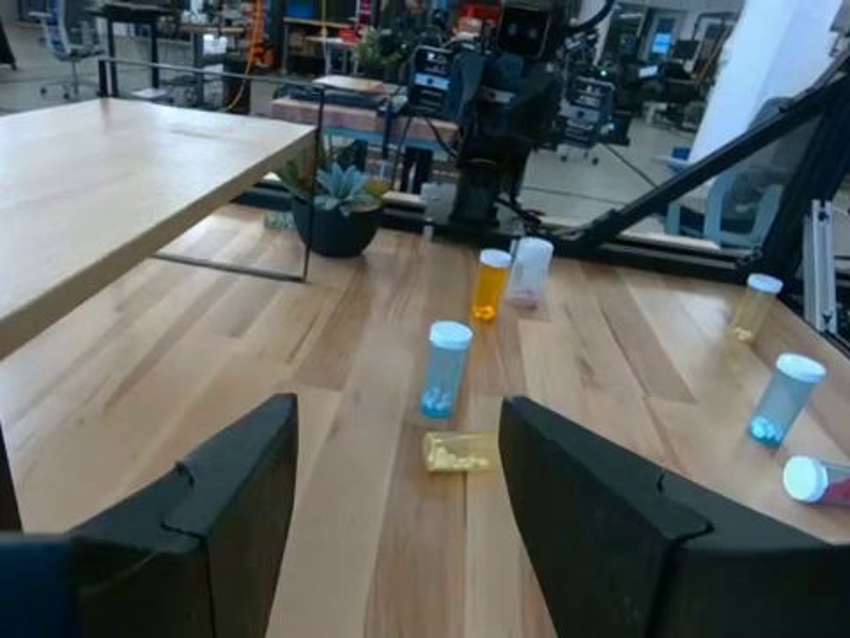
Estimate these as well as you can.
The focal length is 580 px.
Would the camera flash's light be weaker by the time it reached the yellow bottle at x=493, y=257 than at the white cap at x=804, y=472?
yes

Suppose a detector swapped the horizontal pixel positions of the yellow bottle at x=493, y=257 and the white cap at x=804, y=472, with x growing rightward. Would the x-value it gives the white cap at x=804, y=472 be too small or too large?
too small

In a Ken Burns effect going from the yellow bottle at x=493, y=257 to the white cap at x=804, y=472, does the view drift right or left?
right

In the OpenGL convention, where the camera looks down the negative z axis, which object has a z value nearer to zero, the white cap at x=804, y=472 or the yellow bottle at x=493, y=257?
the white cap

